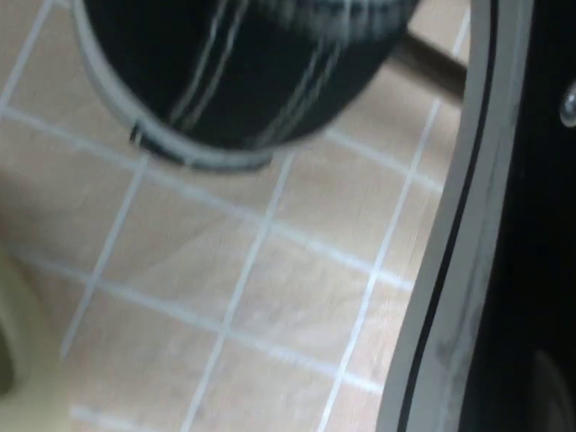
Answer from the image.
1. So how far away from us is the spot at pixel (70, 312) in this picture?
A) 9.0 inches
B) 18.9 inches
A
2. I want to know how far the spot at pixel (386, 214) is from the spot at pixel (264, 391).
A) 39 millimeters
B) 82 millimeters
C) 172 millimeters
B
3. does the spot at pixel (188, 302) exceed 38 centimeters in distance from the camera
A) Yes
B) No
B
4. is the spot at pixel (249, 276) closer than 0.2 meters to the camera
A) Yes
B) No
B
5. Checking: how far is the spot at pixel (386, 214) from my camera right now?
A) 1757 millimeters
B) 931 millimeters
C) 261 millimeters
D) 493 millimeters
C
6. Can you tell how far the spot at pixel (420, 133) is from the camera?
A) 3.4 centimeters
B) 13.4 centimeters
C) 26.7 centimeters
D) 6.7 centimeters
C
